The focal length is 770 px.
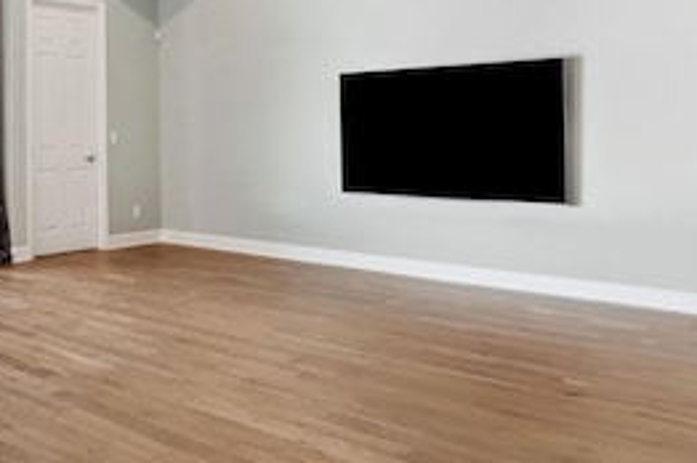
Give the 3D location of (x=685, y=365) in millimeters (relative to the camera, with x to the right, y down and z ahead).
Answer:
(1564, 615, 4369)

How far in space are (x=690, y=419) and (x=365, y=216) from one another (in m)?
3.39

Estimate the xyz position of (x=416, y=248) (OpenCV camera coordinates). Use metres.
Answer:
(0.47, 0.11, 6.44)

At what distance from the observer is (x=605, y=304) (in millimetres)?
5626

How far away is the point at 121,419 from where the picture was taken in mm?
3186

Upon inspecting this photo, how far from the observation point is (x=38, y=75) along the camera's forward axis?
6656mm

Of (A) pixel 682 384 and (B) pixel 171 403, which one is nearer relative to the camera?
(B) pixel 171 403

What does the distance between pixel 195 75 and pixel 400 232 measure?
2654mm

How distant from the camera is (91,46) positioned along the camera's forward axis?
23.3 feet

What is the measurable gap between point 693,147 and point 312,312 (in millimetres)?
2553

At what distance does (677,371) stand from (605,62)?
7.20 ft

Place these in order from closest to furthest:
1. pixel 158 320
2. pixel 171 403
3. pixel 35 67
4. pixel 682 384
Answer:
1. pixel 171 403
2. pixel 682 384
3. pixel 158 320
4. pixel 35 67

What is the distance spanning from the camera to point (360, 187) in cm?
657

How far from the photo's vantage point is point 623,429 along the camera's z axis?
3.46 m

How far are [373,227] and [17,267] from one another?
10.0 feet

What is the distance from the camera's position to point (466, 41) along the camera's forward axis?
600 centimetres

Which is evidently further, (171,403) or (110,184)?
(110,184)

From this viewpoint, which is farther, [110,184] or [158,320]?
[110,184]

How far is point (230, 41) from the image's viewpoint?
7.21 meters

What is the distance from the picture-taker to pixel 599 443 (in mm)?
3307

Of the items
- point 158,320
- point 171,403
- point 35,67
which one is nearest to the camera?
point 171,403

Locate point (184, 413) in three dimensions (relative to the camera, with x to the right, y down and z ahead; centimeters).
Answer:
(-71, 76, 329)

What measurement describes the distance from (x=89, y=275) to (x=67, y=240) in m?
1.22
